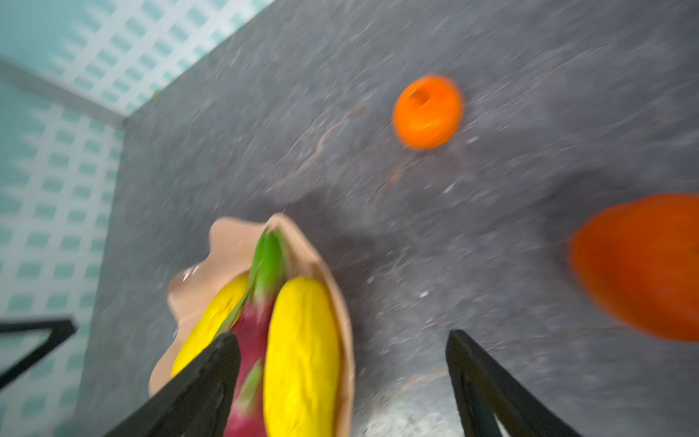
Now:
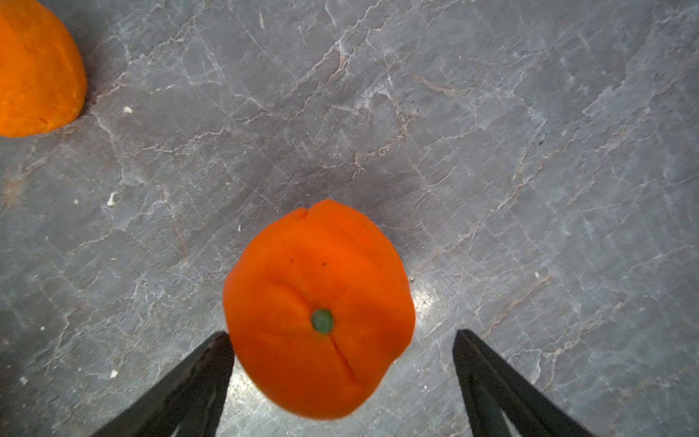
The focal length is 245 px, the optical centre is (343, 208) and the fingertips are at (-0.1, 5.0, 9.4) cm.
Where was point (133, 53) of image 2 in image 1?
[484, 110]
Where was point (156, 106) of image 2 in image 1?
[491, 138]
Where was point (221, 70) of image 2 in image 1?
[544, 119]
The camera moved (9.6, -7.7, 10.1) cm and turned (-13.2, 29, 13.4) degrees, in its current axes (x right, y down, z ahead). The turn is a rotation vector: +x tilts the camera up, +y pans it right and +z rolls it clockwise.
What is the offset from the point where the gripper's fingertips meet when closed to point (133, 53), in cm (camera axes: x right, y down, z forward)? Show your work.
Match in image 1: (484, 110)
Lens distortion: small
With the camera's turn undone = (484, 110) rotated by (13.2, -29, -13.4) degrees = (324, 37)
Shift in x = 324 - 133 = 191 px
Pixels from centre = 324 - 343 = -19 px
Depth = (focal length * move right - pixels from centre * move ahead) / shift = (245 * 9.6 - (-19) * 10.1) / 191 = (2352 - (-191.9)) / 191 = 2543.9 / 191 = 13.3 cm
Right of the camera ~ -11.4 cm
Down from the camera ~ -7.9 cm
Offset = (right, down, depth) - fingertips = (-11.4, -7.9, 13.3) - (-0.1, 5.0, 9.4) = (-11.3, -12.9, 3.9) cm
Between the fingers? no
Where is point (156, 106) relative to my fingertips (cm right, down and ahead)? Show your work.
Match in image 1: (491, 138)
Lens distortion: small
With the camera's turn undone = (491, 138) rotated by (13.2, -29, -13.4) degrees = (335, 68)
Shift in x = 335 - 156 = 179 px
Pixels from centre = 335 - 343 = -8 px
Depth = (focal length * move right - pixels from centre * move ahead) / shift = (245 * 9.6 - (-8) * 10.1) / 179 = (2352 - (-80.8)) / 179 = 2432.8 / 179 = 13.6 cm
Right of the camera ~ -10.4 cm
Down from the camera ~ -5.3 cm
Offset = (right, down, depth) - fingertips = (-10.4, -5.3, 13.6) - (-0.1, 5.0, 9.4) = (-10.3, -10.3, 4.2) cm
Between the fingers? no
